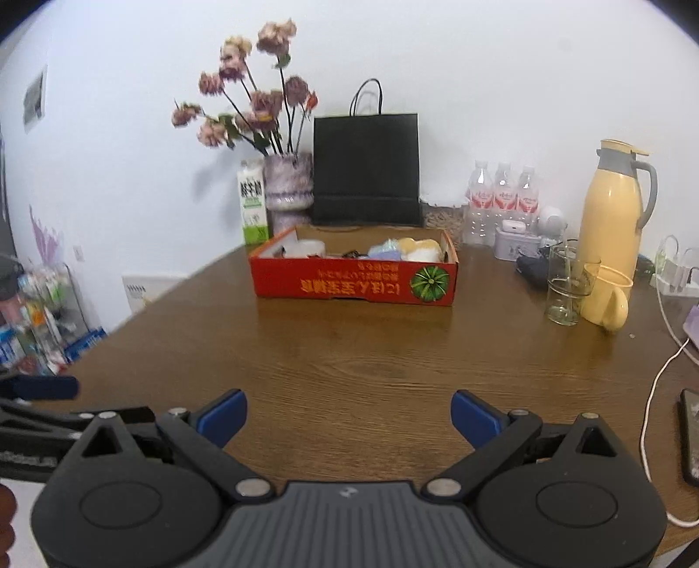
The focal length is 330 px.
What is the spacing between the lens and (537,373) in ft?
1.085

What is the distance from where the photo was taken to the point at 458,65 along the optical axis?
23.77 inches

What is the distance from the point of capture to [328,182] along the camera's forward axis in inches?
28.90

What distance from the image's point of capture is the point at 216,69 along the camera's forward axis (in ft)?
2.395

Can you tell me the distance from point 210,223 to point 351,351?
0.832 metres

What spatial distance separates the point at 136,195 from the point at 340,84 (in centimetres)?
87.3

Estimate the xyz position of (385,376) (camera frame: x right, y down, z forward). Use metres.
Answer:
(0.038, 0.066, 0.344)

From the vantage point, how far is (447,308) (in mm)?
482

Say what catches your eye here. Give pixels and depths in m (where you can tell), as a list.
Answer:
- phone (690,437)
- yellow mug (607,297): 0.388 m
- white cable (652,393)
- yellow jug (614,210): 0.421 m
- milk carton (254,206): 0.818 m
- glass (566,284)

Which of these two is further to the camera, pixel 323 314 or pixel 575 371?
pixel 323 314

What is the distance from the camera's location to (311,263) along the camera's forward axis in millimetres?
488

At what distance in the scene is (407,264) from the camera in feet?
1.514

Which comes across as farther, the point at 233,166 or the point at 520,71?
the point at 233,166

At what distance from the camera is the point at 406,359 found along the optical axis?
37.1 centimetres

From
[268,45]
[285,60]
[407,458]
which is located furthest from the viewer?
[285,60]

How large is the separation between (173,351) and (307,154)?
0.580 m

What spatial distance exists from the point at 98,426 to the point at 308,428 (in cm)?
23.1

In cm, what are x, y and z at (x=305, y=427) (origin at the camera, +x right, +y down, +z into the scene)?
(-4.1, 10.2, 28.5)
